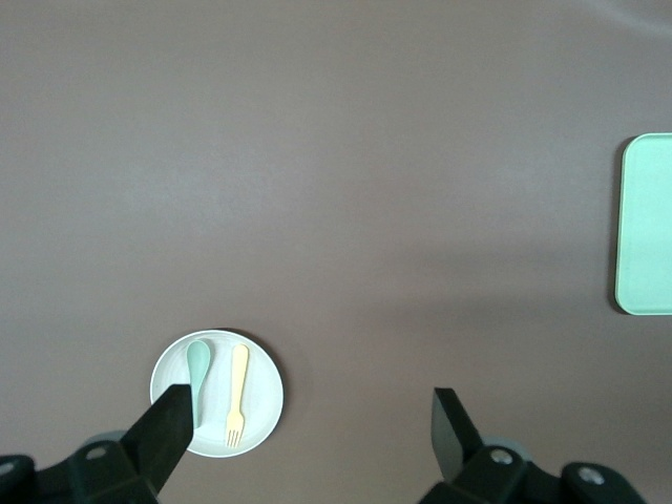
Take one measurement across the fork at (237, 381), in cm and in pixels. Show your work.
True span ≈ 16.3 cm
Opposite edges: (233, 447), (240, 345)
Apparent span = √((240 - 233)² + (447 - 345)²) = 102 px
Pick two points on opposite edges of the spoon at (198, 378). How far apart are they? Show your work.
True span ≈ 13.5 cm
Opposite edges: (198, 340), (198, 425)
Apparent span = 425 - 340 = 85 px
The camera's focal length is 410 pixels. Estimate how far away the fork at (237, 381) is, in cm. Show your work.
Depth = focal length × true span / apparent span = 410 × 16.3 / 102 = 65.5 cm
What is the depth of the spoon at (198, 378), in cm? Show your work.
Depth = focal length × true span / apparent span = 410 × 13.5 / 85 = 65.1 cm
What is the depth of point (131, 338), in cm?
61.9
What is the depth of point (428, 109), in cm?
58.7
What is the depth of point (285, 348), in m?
0.620
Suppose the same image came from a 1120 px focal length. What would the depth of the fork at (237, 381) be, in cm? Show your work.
Depth = focal length × true span / apparent span = 1120 × 16.3 / 102 = 179.0 cm
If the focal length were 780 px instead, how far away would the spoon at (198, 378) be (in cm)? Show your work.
Depth = focal length × true span / apparent span = 780 × 13.5 / 85 = 123.9 cm
